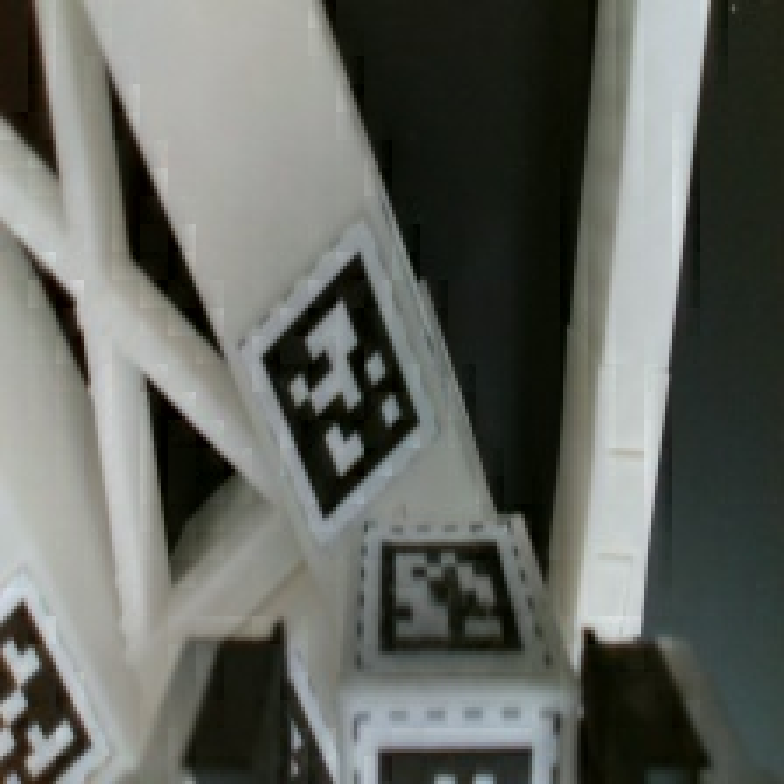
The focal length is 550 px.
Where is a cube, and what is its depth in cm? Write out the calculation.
Position in the image: (456, 666)
Edge pixels: (344, 651), (561, 651)
Size in pixels = 561 - 344 = 217 px
Physical size ≈ 2.8 cm
Distance from the camera = focal length · physical size / size in pixels = 550 · 2.8 / 217 = 7.1 cm
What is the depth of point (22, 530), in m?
0.100
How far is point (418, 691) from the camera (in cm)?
7.2
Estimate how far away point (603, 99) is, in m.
0.175
